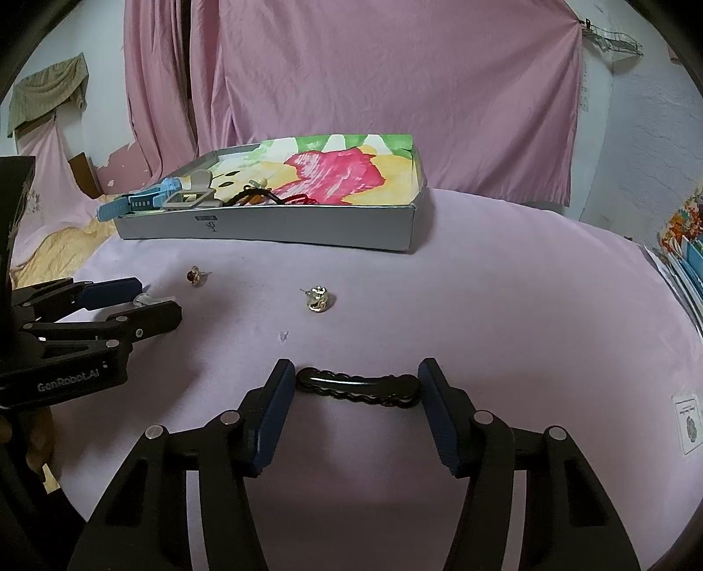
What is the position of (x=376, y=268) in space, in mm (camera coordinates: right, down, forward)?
(15, -19, 181)

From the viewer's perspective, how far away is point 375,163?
1.060ft

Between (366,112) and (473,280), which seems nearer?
(473,280)

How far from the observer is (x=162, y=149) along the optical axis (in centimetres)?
115.4

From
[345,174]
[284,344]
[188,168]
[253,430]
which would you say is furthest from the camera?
[188,168]

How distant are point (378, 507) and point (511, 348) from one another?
0.11 metres

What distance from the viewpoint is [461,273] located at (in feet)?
0.58

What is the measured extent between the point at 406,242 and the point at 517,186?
0.98 meters

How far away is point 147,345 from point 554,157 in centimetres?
124.0

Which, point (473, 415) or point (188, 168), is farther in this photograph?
point (188, 168)

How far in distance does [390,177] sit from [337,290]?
0.20 metres

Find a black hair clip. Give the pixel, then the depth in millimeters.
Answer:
[357, 386], 115 millimeters

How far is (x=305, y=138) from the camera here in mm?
361

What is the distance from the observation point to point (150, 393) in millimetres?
110

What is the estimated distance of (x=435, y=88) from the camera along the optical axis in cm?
70.0

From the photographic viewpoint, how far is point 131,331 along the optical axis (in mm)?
106

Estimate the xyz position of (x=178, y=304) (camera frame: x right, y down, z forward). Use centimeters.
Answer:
(-12.1, 0.5, 15.8)

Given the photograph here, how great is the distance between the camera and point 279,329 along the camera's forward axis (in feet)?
0.48

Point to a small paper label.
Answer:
(687,422)
